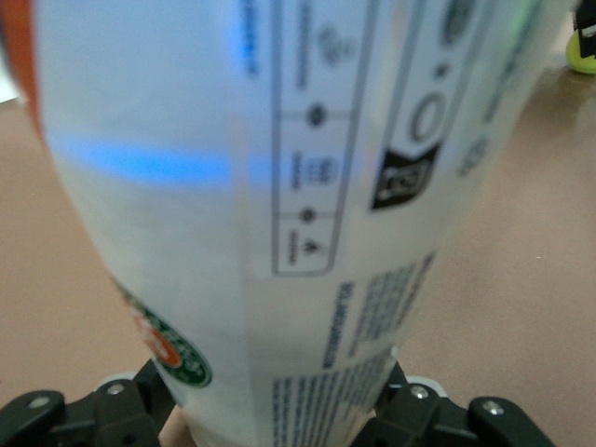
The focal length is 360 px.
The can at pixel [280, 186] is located 5.2 inches from the end effector's fingertips.
